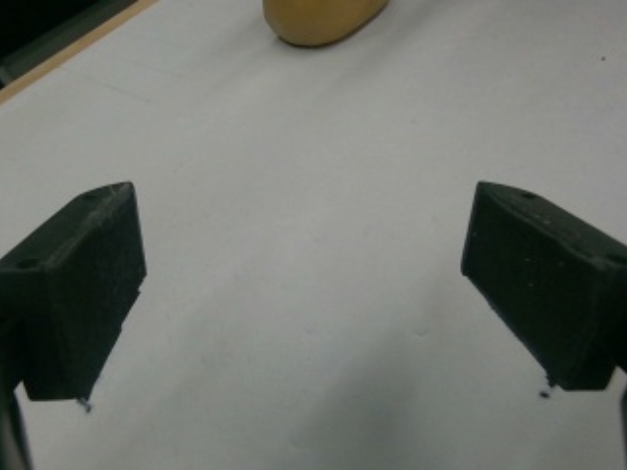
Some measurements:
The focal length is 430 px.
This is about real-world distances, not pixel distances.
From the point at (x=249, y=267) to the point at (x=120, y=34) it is 0.32 m.
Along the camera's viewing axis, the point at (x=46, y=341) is 0.07 m out.
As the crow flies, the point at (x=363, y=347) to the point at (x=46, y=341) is 0.10 m.
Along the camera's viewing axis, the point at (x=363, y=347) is 0.14 m out.
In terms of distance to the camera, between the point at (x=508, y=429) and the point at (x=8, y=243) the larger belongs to the point at (x=8, y=243).
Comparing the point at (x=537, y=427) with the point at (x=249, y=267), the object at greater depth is the point at (x=249, y=267).
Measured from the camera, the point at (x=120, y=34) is 0.37 m away.
